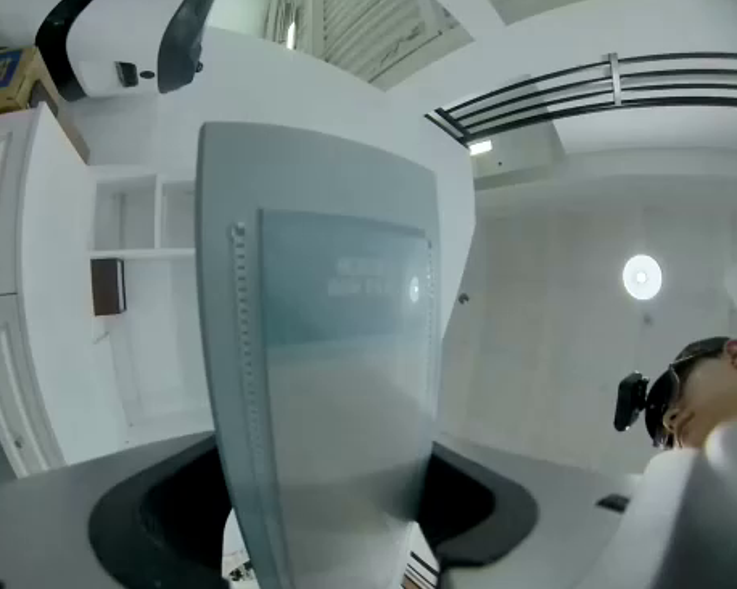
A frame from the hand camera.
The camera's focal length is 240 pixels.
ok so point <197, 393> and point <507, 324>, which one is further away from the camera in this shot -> point <507, 324>
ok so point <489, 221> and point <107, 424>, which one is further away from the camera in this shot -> point <489, 221>
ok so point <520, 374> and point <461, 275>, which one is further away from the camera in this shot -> point <520, 374>
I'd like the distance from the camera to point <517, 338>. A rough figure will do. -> 3.4 m
